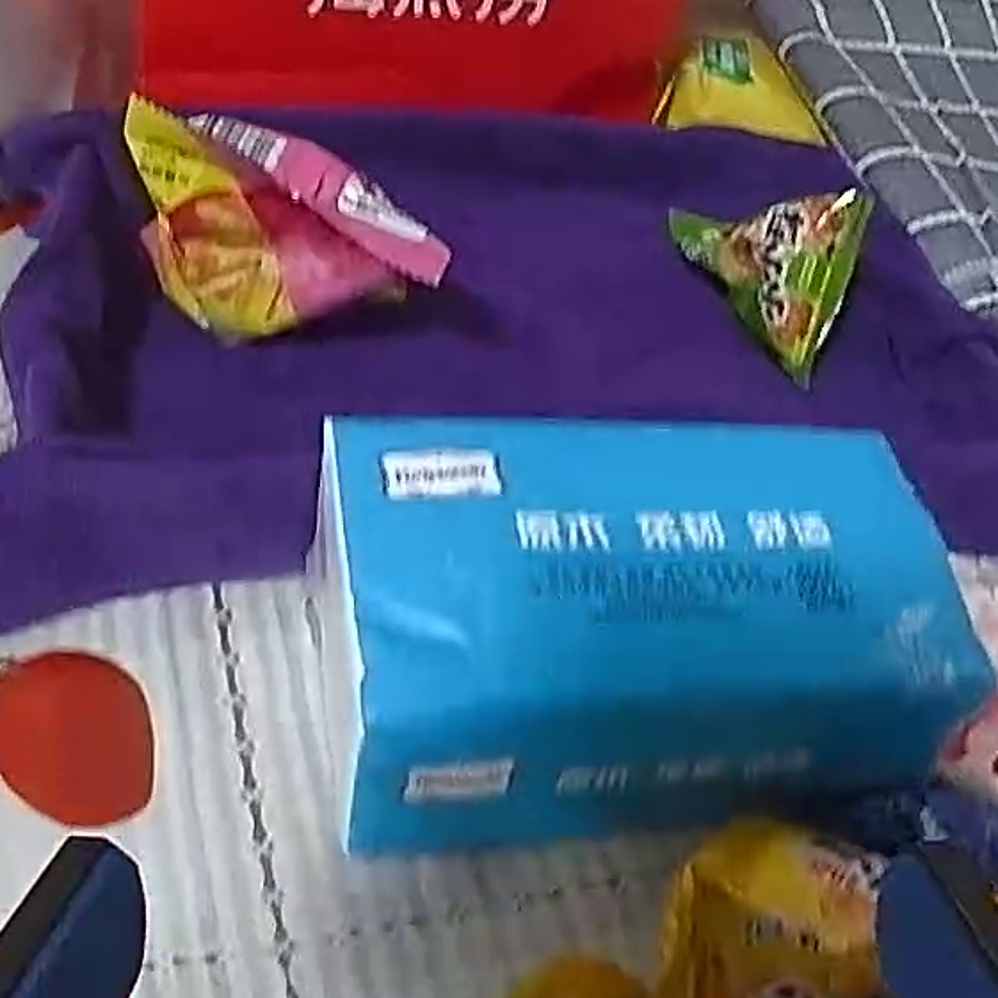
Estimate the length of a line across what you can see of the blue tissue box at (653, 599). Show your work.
Real size ~ 9.7 cm
Edge pixels: (641, 425), (670, 824)
Apparent size = sqrt((670 - 641)**2 + (824 - 425)**2) = 400 px
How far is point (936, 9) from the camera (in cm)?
50.6
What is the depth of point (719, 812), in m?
0.260
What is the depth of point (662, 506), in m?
0.252
